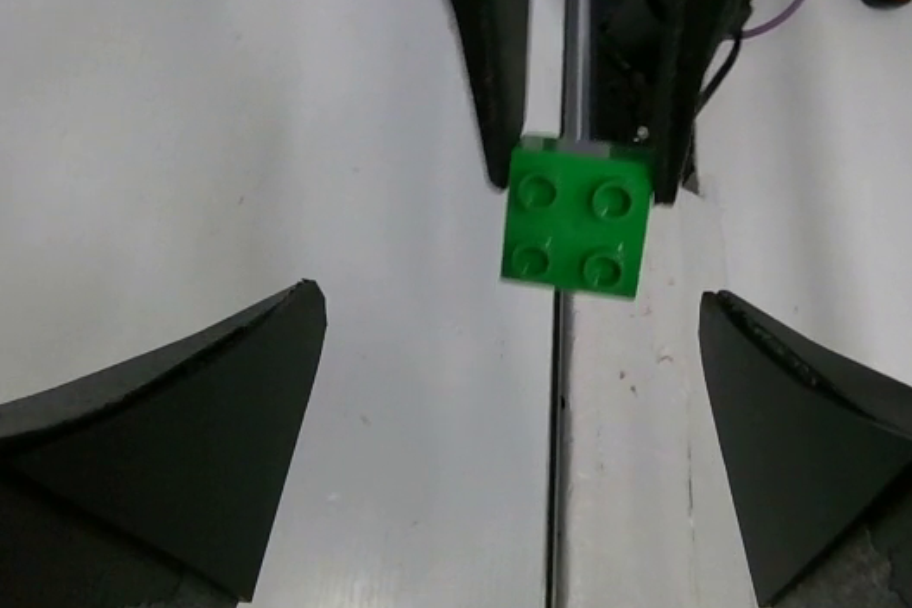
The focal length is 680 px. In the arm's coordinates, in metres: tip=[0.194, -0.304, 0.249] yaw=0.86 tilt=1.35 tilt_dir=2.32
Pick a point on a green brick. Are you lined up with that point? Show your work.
Green brick: pixel (579, 197)
Where the gripper would land if lowered vertically: (509, 300)
Error right in the picture ≈ 0.006 m
Error up in the picture ≈ 0.017 m
Picture right, in the arm's axes = (cos(yaw), sin(yaw)) = (cos(0.86), sin(0.86)) = (0.652, 0.758)
Picture up, in the arm's axes = (-sin(yaw), cos(yaw)) = (-0.758, 0.652)
Move = error right × picture right + error up × picture up = 0.006 × (0.652, 0.758) + 0.017 × (-0.758, 0.652) = (-0.009, 0.016) m
Target = tip + move = (0.194, -0.304) + (-0.009, 0.016) = (0.185, -0.288) m
Length of the move = √((-0.009)² + 0.016²) = 0.018 m
Lined up (within 0.02 m)? 0.018 < 0.02, so yes
